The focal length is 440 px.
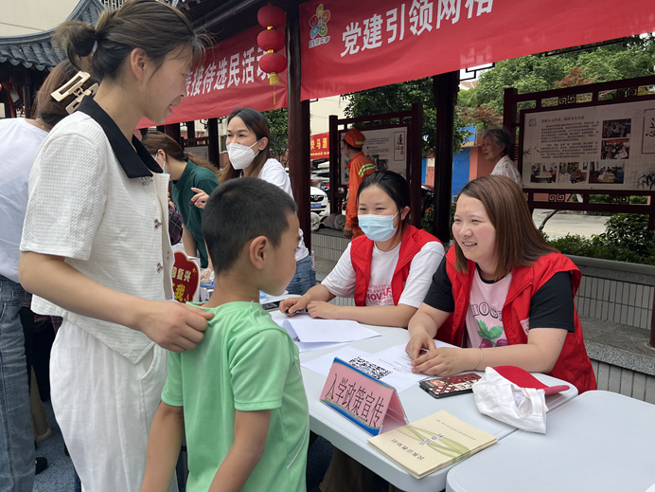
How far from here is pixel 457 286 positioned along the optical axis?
1.86m

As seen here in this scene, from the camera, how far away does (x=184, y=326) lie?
2.74 ft

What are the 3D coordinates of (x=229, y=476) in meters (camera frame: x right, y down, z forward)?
(-0.18, 0.42, 0.80)

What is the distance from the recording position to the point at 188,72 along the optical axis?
1.16 metres

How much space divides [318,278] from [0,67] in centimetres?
512

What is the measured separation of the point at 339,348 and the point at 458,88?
18.0 ft

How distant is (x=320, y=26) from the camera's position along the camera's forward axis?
12.2 ft

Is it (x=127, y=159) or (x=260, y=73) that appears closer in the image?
(x=127, y=159)

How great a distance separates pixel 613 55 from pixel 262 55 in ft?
41.9

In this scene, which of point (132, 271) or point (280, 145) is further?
point (280, 145)

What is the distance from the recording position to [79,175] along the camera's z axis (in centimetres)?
91

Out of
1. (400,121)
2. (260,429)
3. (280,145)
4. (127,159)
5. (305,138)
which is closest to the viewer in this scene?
(260,429)

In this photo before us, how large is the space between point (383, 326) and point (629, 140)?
330 centimetres

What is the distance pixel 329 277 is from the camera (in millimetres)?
2422

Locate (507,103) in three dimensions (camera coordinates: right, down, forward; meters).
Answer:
(1.99, -1.56, 4.85)

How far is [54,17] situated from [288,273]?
1899 centimetres

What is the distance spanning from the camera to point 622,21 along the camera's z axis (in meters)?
1.97

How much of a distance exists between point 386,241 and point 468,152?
74.8ft

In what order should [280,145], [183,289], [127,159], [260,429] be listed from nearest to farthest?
1. [260,429]
2. [127,159]
3. [183,289]
4. [280,145]

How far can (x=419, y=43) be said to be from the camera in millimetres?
2869

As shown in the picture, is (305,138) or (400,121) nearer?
(305,138)

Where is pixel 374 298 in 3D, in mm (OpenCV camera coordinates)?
(250, 277, 2345)

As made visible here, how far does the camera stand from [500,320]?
1.75m
